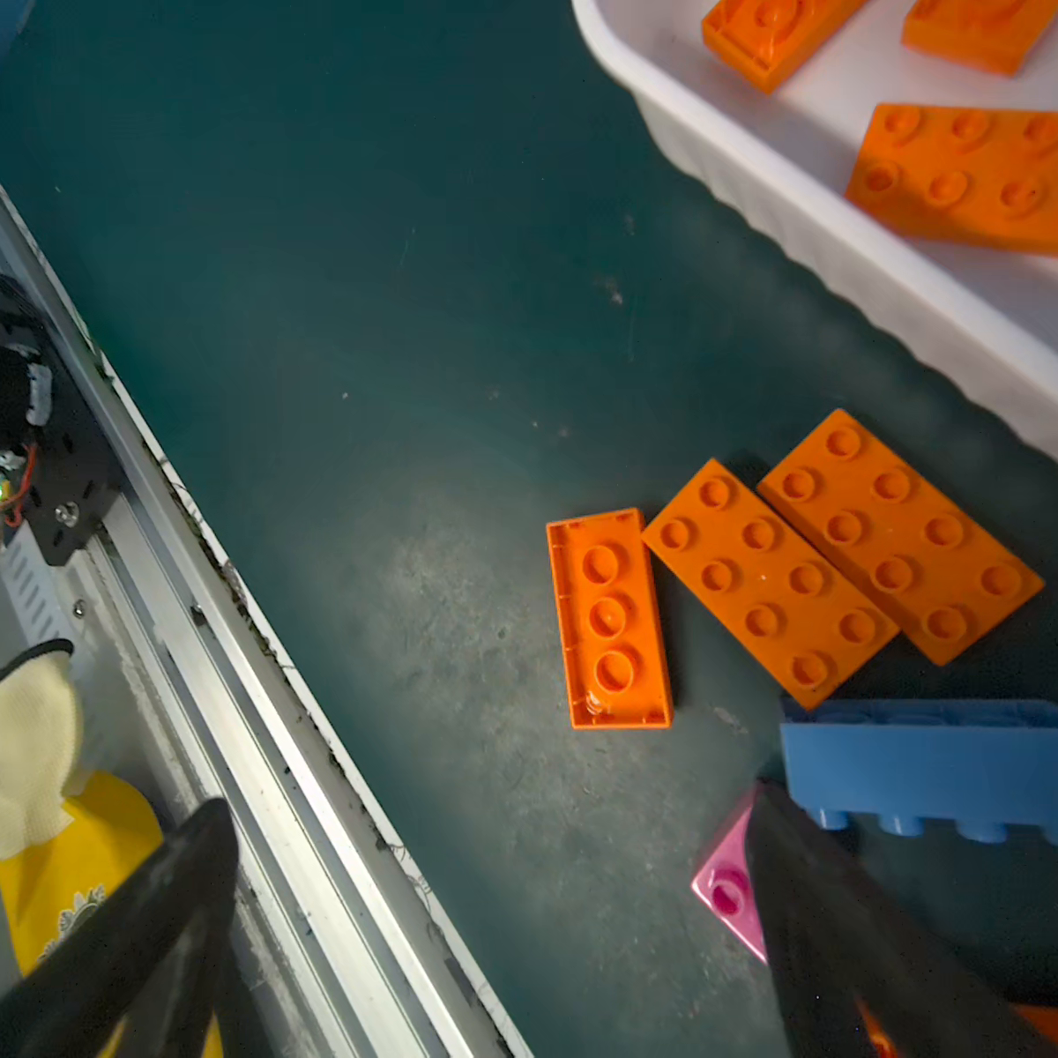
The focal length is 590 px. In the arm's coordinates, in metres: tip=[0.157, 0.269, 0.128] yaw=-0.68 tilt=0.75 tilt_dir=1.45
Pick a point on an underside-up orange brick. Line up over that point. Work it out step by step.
Underside-up orange brick: pixel (607, 618)
Going straight down, the gripper lands at: (622, 702)
Offset right in the image ≈ -0.003 m
Offset up in the image ≈ 0.025 m
Image right, in the arm's axes = (cos(yaw), sin(yaw)) = (cos(-0.68), sin(-0.68)) = (0.778, -0.629)
Image up, in the arm's axes = (-sin(yaw), cos(yaw)) = (0.629, 0.778)
Move = offset right × image right + offset up × image up = -0.003 × (0.778, -0.629) + 0.025 × (0.629, 0.778) = (0.013, 0.021) m
Target = tip + move = (0.157, 0.269) + (0.013, 0.021) = (0.170, 0.290) m
Distance to move = √(0.013² + 0.021²) = 0.025 m
Lined up to begin with (within 0.02 m)? 0.025 ≥ 0.02, so no
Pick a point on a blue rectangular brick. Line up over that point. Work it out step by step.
Blue rectangular brick: pixel (947, 770)
Going straight down, the gripper lands at: (622, 702)
Offset right in the image ≈ 0.080 m
Offset up in the image ≈ -0.006 m
Image right, in the arm's axes = (cos(yaw), sin(yaw)) = (cos(-0.68), sin(-0.68)) = (0.778, -0.629)
Image up, in the arm's axes = (-sin(yaw), cos(yaw)) = (0.629, 0.778)
Move = offset right × image right + offset up × image up = 0.080 × (0.778, -0.629) + (-0.006) × (0.629, 0.778) = (0.058, -0.055) m
Target = tip + move = (0.157, 0.269) + (0.058, -0.055) = (0.215, 0.214) m
Distance to move = √(0.058² + (-0.055)²) = 0.080 m
Lined up to begin with (within 0.02 m)? 0.080 ≥ 0.02, so no
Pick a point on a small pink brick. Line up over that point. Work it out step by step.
Small pink brick: pixel (726, 884)
Going straight down, the gripper lands at: (622, 702)
Offset right in the image ≈ 0.029 m
Offset up in the image ≈ -0.042 m
Image right, in the arm's axes = (cos(yaw), sin(yaw)) = (cos(-0.68), sin(-0.68)) = (0.778, -0.629)
Image up, in the arm's axes = (-sin(yaw), cos(yaw)) = (0.629, 0.778)
Move = offset right × image right + offset up × image up = 0.029 × (0.778, -0.629) + (-0.042) × (0.629, 0.778) = (-0.004, -0.051) m
Target = tip + move = (0.157, 0.269) + (-0.004, -0.051) = (0.153, 0.218) m
Distance to move = √((-0.004)² + (-0.051)²) = 0.051 m
Lined up to begin with (within 0.02 m)? 0.051 ≥ 0.02, so no
